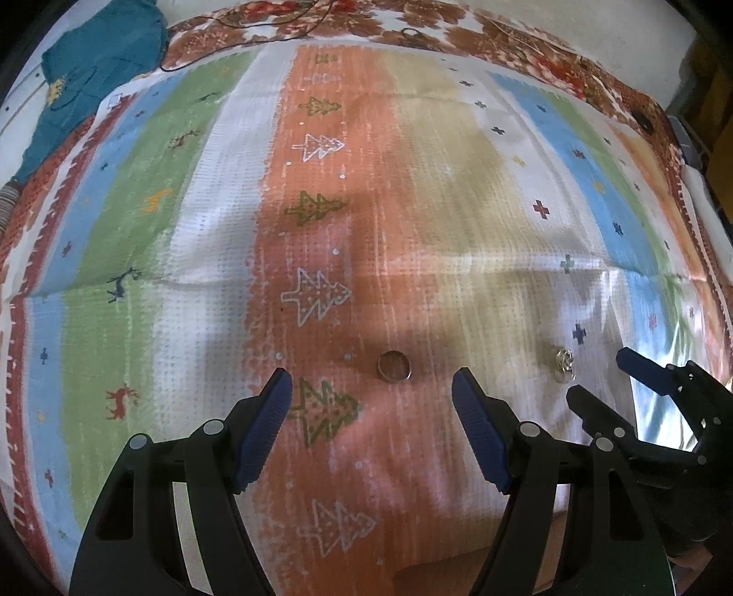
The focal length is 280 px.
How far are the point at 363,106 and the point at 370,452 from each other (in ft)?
0.962

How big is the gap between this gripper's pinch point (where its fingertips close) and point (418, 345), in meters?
0.042

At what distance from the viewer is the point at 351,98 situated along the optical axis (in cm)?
23.6

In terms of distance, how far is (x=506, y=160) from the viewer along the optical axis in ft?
0.736

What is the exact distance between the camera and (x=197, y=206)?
0.565 ft

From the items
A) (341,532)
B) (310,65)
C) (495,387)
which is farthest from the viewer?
(310,65)

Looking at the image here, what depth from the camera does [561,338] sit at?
169 millimetres

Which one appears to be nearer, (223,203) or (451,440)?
(451,440)

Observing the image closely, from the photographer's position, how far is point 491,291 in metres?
0.176

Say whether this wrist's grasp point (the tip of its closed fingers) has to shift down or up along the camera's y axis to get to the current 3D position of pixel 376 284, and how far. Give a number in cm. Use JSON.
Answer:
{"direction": "up", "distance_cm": 4.6}

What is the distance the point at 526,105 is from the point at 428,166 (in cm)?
26.9

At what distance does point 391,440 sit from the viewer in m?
0.140

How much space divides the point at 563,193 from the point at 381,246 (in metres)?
0.208

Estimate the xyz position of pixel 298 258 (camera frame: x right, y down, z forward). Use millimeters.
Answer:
(-46, -27, 170)

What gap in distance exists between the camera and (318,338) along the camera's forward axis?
0.510 ft

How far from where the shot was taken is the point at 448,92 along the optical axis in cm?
26.6

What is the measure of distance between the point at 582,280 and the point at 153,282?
0.322m

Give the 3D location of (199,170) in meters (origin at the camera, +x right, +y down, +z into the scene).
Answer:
(-0.144, -0.110, 0.184)

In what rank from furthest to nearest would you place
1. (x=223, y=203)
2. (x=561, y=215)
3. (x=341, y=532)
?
(x=561, y=215) > (x=223, y=203) > (x=341, y=532)

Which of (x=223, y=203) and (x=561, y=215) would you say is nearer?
(x=223, y=203)

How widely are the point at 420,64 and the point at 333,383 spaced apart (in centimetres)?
42.6

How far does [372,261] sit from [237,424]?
0.127 m

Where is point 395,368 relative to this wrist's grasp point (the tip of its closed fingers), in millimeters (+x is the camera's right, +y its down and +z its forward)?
(14, 2, 24)

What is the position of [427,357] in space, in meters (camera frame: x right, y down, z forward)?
(0.032, 0.032, 0.159)

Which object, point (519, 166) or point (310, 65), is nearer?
point (519, 166)

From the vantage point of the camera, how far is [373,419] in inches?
5.63

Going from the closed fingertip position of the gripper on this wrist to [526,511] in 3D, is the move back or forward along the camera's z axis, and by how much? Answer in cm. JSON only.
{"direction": "back", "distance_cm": 8.9}
